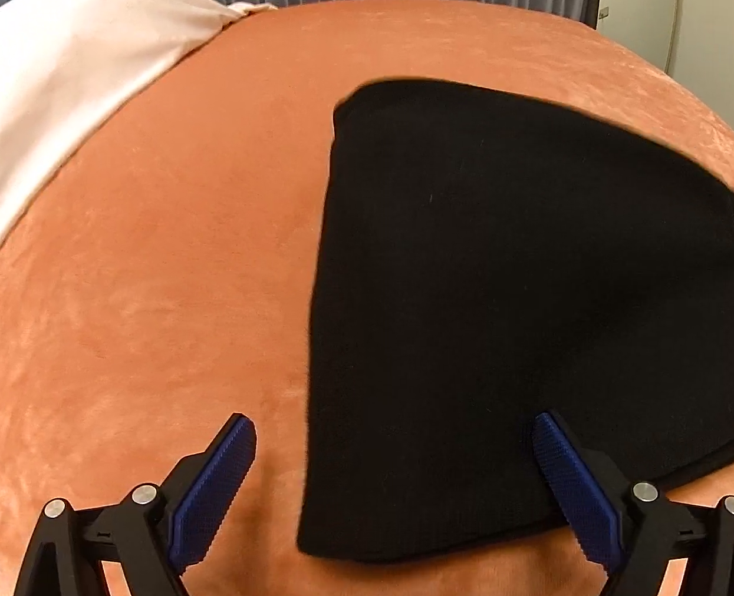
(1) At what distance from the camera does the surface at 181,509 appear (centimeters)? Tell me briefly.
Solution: The surface at 181,509 has a depth from the camera of 6.5cm.
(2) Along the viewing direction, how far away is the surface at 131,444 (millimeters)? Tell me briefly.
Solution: From where the picture was taken, the surface at 131,444 is about 131mm away.
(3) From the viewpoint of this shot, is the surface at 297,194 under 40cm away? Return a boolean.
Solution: true
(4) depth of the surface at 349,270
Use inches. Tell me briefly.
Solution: Along the camera's viewing axis, the surface at 349,270 is 6.2in out.
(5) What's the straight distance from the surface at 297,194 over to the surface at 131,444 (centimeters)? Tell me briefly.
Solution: The direct distance between the surface at 297,194 and the surface at 131,444 works out to 17.4cm.
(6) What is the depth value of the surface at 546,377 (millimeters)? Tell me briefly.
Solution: The depth of the surface at 546,377 is 121mm.
